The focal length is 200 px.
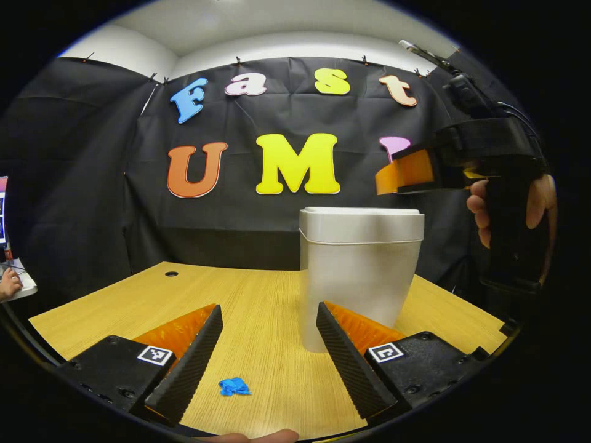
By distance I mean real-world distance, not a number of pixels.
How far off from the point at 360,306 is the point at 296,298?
0.852ft

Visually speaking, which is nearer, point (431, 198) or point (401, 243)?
point (401, 243)

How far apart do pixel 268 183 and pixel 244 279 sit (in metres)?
0.415

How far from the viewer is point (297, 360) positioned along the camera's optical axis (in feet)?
0.786

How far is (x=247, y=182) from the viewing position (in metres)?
0.754

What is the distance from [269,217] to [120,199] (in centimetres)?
71.8

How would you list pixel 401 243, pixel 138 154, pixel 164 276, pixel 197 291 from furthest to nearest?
pixel 138 154 → pixel 164 276 → pixel 197 291 → pixel 401 243

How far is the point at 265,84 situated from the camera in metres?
0.755

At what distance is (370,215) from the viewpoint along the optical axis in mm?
235

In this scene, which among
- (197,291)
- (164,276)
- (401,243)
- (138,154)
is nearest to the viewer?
(401,243)

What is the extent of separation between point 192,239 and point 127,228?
0.359 metres

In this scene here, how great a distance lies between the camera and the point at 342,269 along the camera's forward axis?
24.6cm

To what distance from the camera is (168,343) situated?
7.2 cm

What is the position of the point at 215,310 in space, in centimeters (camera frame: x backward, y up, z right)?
(-12.5, -7.6, -5.9)

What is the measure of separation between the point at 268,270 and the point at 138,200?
69.1 cm

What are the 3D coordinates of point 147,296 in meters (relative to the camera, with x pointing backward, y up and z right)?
(-0.374, -0.225, -0.382)

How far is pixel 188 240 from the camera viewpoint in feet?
2.392

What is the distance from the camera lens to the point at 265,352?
25.5cm

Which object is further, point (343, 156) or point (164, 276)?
point (343, 156)

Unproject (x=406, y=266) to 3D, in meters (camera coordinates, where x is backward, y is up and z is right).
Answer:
(-0.249, -0.071, 0.163)

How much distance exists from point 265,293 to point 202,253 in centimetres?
38.9

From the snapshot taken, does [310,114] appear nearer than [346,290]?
No

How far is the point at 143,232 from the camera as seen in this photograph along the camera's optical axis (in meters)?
0.698
